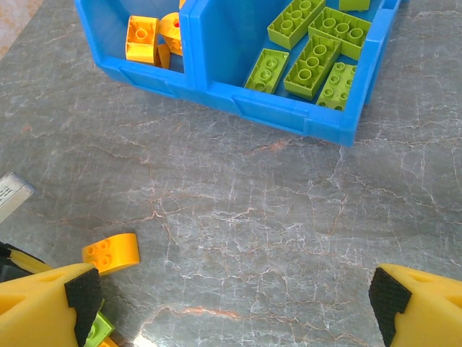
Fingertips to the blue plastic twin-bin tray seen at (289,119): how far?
Roughly 18.6 centimeters.
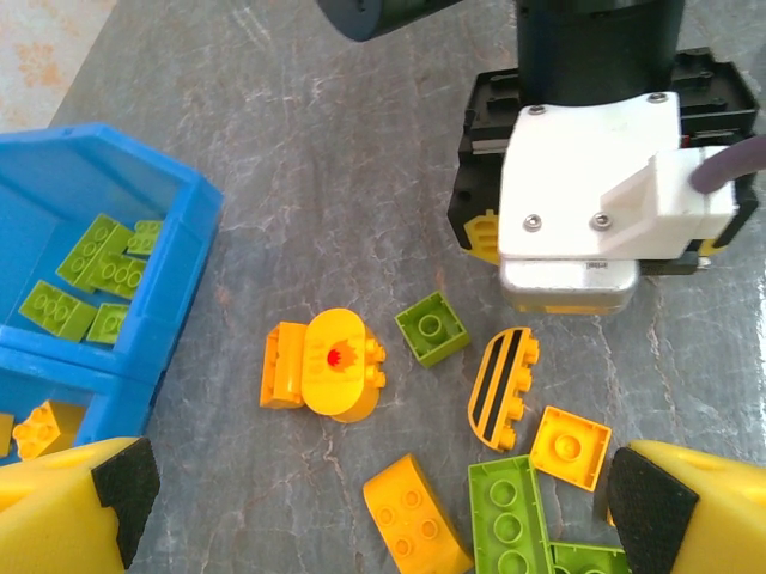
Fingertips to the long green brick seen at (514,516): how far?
Roughly 14.9 centimeters.
